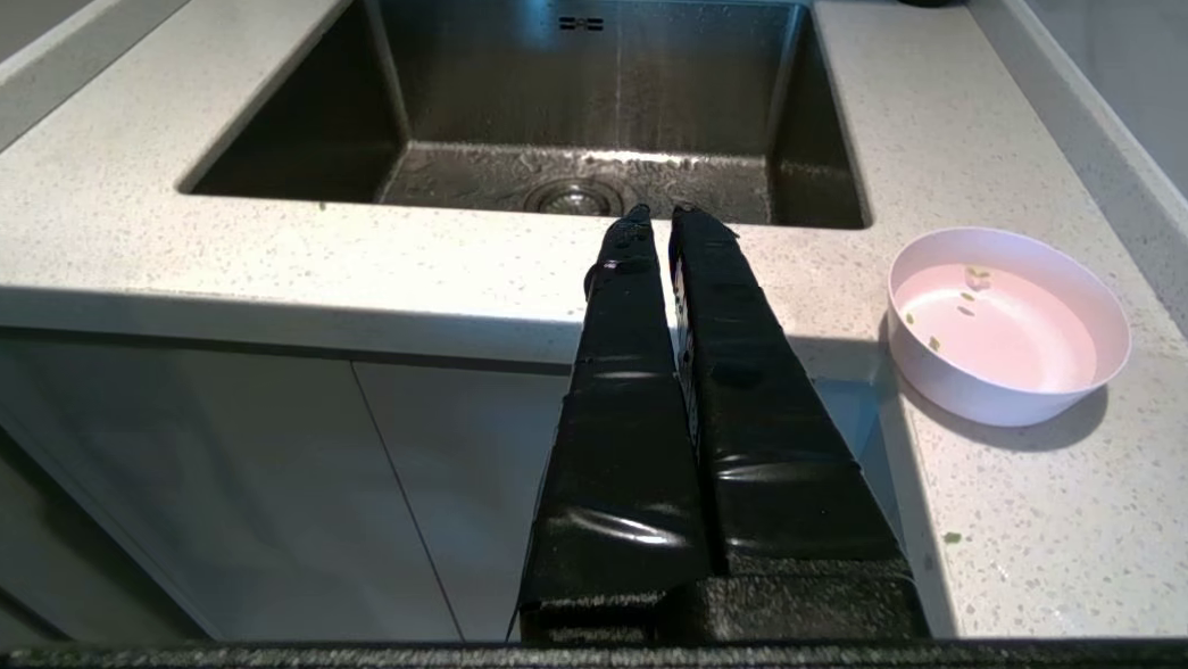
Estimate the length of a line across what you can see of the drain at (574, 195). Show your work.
Real size ≈ 10.9 cm
Opposite edges: (529, 194), (621, 198)
Size in the image = √((621 - 529)² + (198 - 194)²) = 92 px
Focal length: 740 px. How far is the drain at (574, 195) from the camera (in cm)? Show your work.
Depth = focal length · real size / size in the image = 740 · 10.9 / 92 = 87.7 cm
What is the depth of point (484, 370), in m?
0.482
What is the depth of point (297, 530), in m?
0.700
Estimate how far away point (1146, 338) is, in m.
0.427
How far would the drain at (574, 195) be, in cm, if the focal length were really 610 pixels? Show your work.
Depth = focal length · real size / size in the image = 610 · 10.9 / 92 = 72.3 cm
